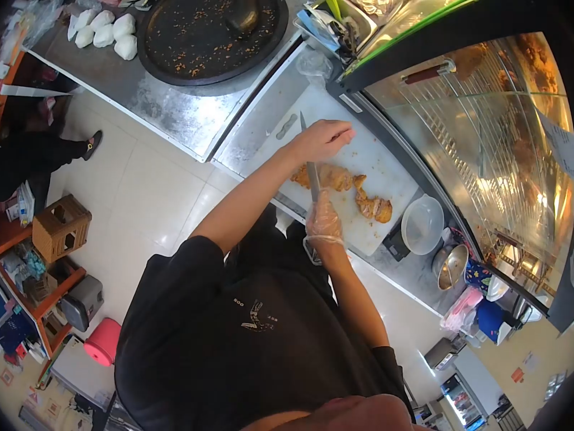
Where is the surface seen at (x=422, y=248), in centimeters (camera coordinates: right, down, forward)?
(44.2, 10.8, 61.9)

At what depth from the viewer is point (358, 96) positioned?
40.0 centimetres

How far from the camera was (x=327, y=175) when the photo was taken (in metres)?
0.546

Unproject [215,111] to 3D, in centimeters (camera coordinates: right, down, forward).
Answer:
(-17.3, -25.7, 48.3)

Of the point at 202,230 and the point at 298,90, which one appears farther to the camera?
the point at 298,90

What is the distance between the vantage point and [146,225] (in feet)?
4.138

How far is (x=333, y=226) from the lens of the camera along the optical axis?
455 millimetres

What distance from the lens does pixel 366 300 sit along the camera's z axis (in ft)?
1.307

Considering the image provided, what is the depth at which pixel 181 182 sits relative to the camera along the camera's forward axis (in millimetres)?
1296

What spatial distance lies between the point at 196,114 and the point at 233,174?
184 mm

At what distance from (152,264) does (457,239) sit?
35.28 inches

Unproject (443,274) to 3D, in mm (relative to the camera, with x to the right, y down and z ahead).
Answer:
(623, 235, 699)

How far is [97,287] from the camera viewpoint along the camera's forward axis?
1.428 m

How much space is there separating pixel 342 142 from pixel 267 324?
341mm

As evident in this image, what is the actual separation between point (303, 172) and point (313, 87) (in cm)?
21.6

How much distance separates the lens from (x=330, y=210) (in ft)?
1.519

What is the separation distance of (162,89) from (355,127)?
0.519 m

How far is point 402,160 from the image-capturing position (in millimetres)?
551

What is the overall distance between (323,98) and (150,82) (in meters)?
0.461
